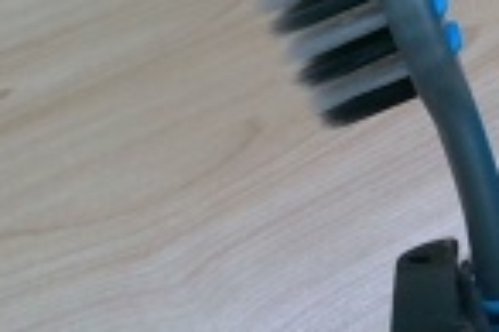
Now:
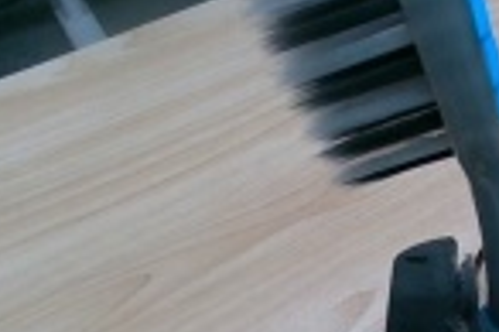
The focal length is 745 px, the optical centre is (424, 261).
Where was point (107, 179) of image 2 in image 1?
out of view
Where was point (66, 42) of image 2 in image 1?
out of view
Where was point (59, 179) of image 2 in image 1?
out of view
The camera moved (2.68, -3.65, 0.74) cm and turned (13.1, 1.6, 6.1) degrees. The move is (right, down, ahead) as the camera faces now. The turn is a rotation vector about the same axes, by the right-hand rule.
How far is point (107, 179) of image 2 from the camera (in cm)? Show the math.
In image 1: out of view, so can't triangulate
Depth: about 33.9 cm
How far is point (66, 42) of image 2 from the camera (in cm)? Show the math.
In image 1: out of view, so can't triangulate
Depth: about 152.3 cm
